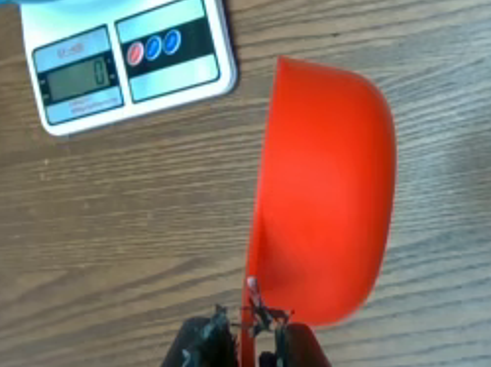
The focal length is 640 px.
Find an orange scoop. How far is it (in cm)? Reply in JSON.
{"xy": [327, 165], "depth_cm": 12.6}
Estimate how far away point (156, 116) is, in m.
0.425
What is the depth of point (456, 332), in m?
0.338
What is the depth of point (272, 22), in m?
0.392
